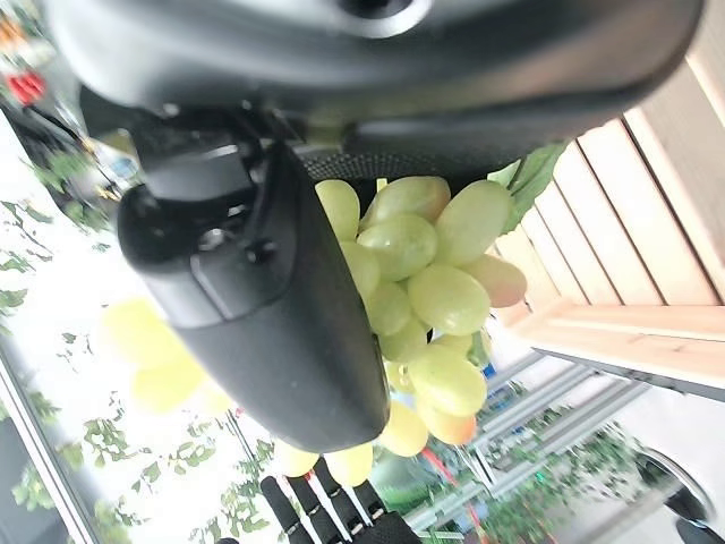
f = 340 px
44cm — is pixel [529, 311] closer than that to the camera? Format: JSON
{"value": false}
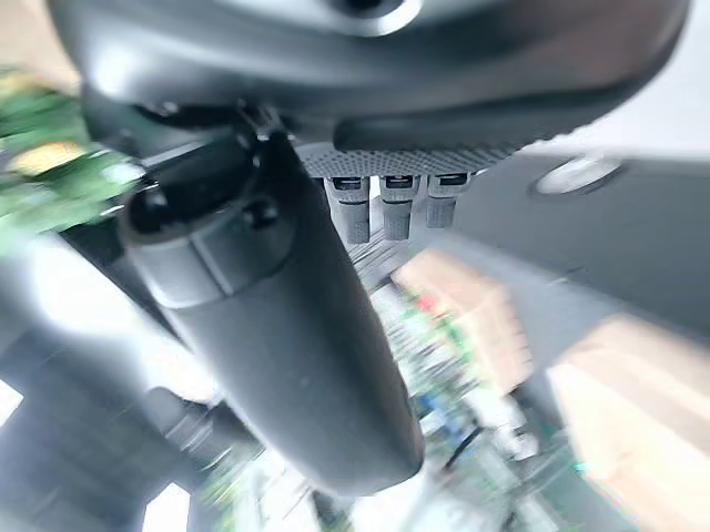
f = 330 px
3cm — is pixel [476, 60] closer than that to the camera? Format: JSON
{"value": false}
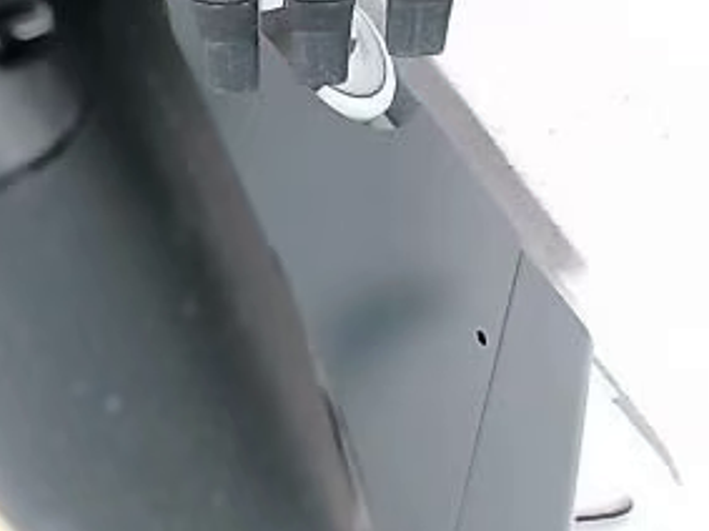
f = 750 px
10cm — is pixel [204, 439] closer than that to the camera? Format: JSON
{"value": true}
